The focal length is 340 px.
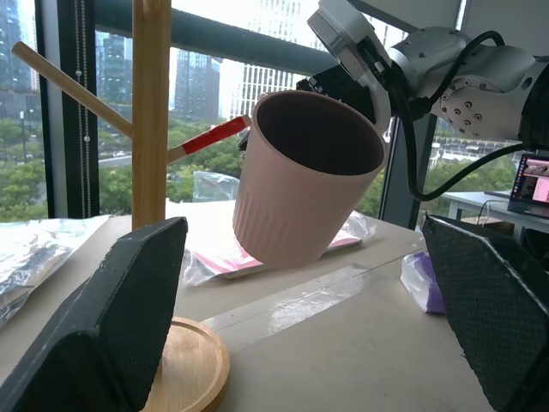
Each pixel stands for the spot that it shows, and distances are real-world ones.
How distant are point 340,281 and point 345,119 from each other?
0.298 m

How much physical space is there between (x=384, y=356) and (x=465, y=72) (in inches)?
10.12

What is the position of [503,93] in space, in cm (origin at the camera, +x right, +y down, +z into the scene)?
(17.1, -8.7, 25.1)

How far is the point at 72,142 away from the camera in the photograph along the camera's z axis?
24.64 inches

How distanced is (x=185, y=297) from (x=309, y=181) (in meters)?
0.267

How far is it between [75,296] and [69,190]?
68.6 centimetres

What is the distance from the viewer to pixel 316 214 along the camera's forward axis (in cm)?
18.4

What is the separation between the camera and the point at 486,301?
68 millimetres

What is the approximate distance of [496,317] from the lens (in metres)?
0.066

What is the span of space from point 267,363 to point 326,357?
0.183 ft

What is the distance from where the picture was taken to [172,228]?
0.293ft

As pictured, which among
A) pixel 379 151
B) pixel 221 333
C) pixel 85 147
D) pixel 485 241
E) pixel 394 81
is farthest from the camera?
pixel 85 147

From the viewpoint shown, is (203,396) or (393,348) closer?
(203,396)

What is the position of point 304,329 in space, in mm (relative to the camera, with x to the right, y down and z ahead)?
(29, 124, 347)

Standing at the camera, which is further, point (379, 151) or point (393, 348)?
point (393, 348)

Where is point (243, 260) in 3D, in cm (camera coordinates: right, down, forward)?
(-4.4, 7.0, 45.9)

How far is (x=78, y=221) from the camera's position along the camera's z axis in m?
0.478

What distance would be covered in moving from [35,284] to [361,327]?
32.8 cm

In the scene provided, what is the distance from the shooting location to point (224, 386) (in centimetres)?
24.9

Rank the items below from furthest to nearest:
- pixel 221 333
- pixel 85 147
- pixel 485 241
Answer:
pixel 85 147
pixel 221 333
pixel 485 241

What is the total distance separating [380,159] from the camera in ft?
0.623

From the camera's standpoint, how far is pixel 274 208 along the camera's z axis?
0.616 feet

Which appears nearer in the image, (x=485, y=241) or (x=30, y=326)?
(x=485, y=241)
